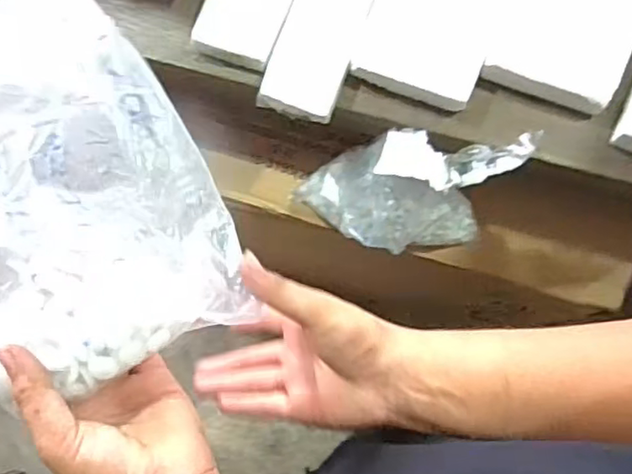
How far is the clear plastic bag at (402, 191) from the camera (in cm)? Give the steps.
Opposite edges: (296, 192), (537, 139)
Real size ≈ 32.8 cm
Apparent size = √((537 − 296)² + (192 − 139)²) = 247 px
Focal length ≈ 610 px
Distance from the camera = focal length × real size ÷ apparent size = 610 × 32.8 ÷ 247 = 81.0 cm
